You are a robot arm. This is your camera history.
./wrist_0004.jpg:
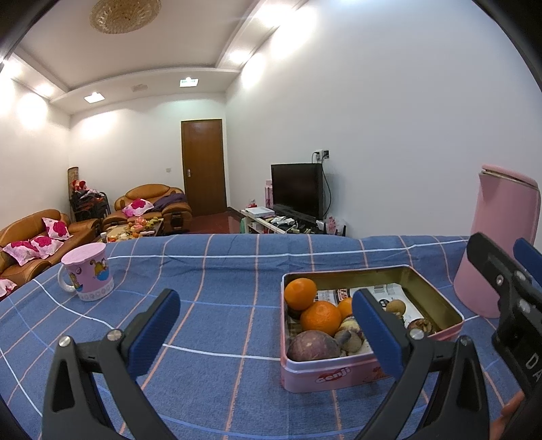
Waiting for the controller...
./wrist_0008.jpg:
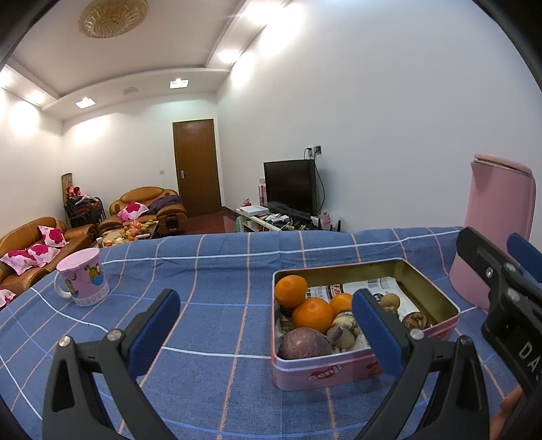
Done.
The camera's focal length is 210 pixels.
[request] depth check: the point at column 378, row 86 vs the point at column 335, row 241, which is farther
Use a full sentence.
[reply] Of the point at column 378, row 86 and the point at column 335, row 241, the camera is farther from the point at column 378, row 86.
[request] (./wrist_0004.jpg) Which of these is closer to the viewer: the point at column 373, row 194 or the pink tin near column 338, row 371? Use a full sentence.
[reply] Of the point at column 373, row 194 and the pink tin near column 338, row 371, the one in front from the camera's view is the pink tin near column 338, row 371.
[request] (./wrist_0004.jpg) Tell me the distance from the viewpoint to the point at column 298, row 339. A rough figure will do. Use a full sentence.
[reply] The camera's distance to the point at column 298, row 339 comes out to 6 inches.
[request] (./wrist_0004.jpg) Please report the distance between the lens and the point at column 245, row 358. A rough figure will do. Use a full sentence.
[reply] The depth at the point at column 245, row 358 is 7 inches.
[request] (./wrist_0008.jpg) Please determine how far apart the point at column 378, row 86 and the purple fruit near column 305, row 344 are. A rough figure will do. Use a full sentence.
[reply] The direct distance between the point at column 378, row 86 and the purple fruit near column 305, row 344 works out to 56 inches.
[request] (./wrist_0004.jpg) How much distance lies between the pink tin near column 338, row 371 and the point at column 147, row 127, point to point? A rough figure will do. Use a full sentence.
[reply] Measured point to point, the pink tin near column 338, row 371 and the point at column 147, row 127 are 182 inches apart.
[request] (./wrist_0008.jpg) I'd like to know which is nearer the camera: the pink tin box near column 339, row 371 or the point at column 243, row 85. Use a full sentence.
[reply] Between the pink tin box near column 339, row 371 and the point at column 243, row 85, the one more in the foreground is the pink tin box near column 339, row 371.
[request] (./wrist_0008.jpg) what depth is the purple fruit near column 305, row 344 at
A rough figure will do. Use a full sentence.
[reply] From where the picture was taken, the purple fruit near column 305, row 344 is about 6 inches away.
